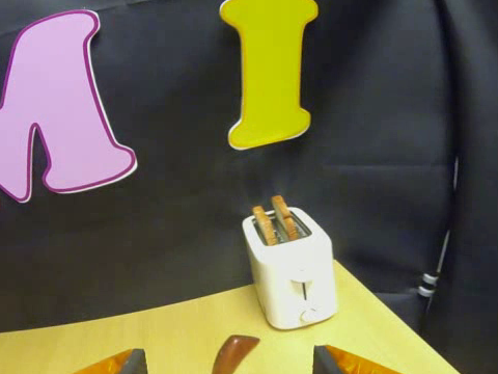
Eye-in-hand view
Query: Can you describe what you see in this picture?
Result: A light wooden table stands in front of a dark cloth backdrop with large colourful letters on it, and several things, including a small appliance, are in view.
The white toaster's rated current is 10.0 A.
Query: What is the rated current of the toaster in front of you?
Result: 10.0 A
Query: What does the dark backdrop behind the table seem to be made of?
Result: It seems to be made of black fabric.
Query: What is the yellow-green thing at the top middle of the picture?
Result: It is a large cut-out shaped like the letter I.
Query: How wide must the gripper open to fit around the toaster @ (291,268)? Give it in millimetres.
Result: 128 mm
